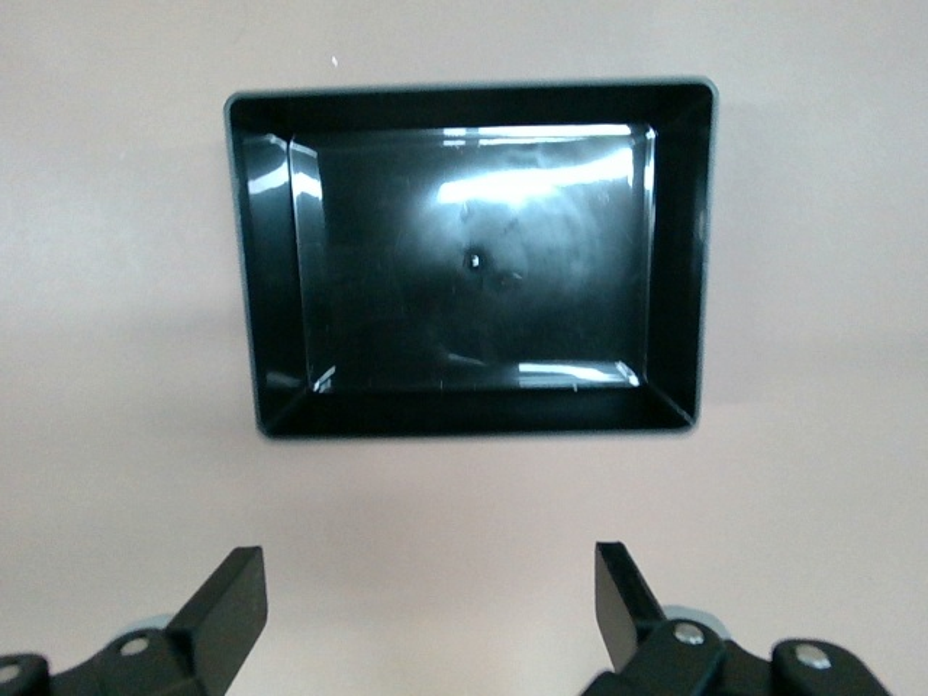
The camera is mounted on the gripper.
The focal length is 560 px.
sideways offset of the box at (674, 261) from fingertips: 17.5 centimetres right
